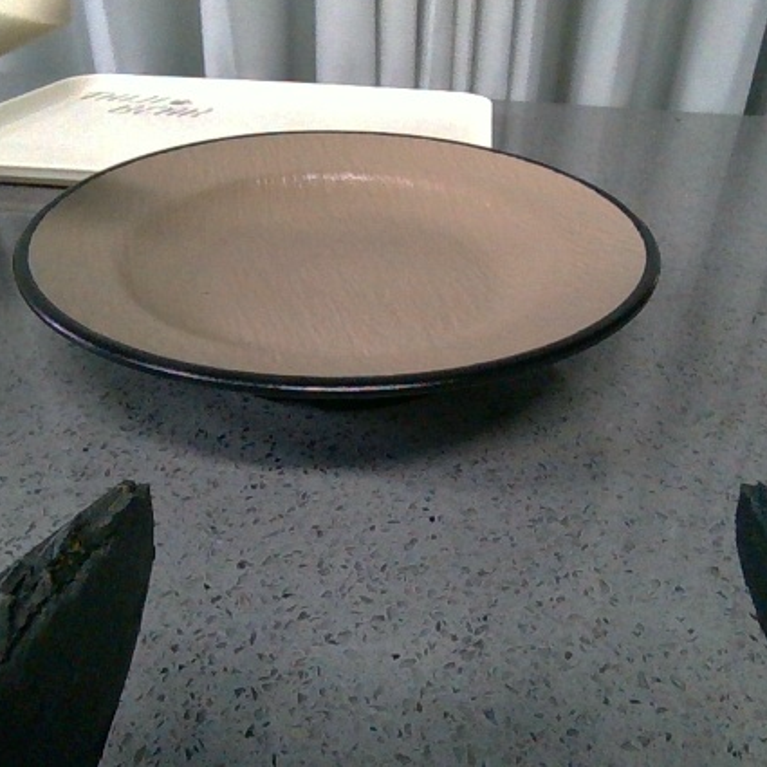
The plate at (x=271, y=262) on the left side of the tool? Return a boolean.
True

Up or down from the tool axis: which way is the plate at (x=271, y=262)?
Move down.

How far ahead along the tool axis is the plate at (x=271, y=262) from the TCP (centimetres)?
19.6cm or so.

